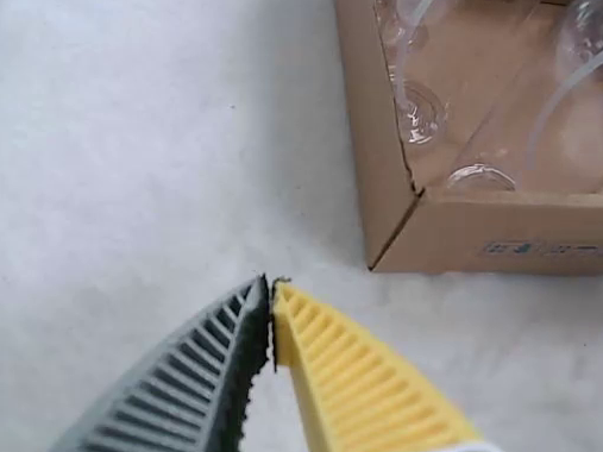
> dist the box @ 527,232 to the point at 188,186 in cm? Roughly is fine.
12 cm
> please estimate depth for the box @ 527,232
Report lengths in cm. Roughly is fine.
16 cm
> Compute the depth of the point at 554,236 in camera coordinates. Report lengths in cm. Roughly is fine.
17 cm
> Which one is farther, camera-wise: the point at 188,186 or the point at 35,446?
the point at 188,186
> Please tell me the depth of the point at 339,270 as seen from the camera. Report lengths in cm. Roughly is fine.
19 cm
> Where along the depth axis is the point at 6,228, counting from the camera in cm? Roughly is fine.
18 cm
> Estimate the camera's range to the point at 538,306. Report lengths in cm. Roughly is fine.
19 cm
